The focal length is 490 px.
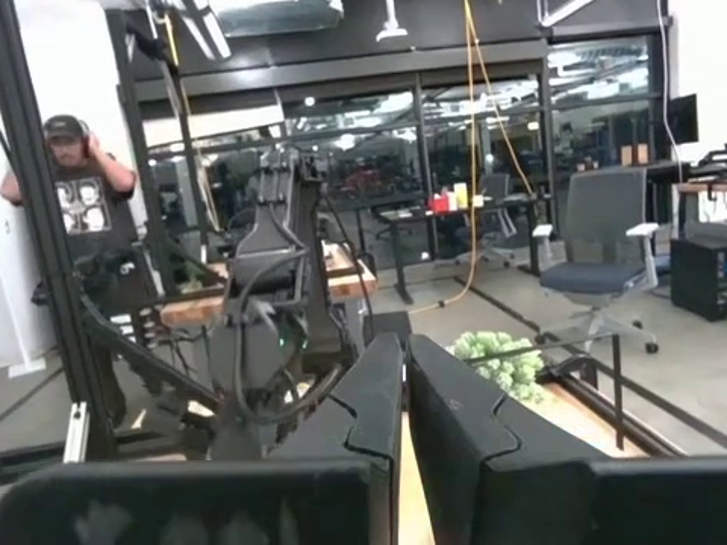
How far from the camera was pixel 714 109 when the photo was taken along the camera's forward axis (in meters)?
3.985

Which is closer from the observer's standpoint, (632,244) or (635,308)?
(632,244)

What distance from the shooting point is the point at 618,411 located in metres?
0.645

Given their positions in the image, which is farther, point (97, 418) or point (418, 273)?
point (418, 273)

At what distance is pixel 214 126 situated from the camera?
451.9cm

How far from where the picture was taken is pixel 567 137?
4.825m

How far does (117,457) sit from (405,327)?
1.713 m

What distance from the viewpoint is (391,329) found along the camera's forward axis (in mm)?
2356

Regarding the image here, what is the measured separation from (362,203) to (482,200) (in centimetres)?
116.1

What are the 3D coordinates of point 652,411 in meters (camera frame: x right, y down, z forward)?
(1.341, 0.644, 2.263)

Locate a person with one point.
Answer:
[74,174]

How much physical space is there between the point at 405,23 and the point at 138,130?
10.559 ft

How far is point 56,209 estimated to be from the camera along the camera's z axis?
672 millimetres

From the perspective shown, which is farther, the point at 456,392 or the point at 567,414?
the point at 567,414

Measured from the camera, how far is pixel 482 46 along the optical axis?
4.550 metres

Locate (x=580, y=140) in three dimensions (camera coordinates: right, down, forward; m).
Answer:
(2.155, -1.313, 4.834)

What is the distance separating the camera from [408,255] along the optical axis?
495.6 centimetres

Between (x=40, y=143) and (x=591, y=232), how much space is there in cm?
313.8
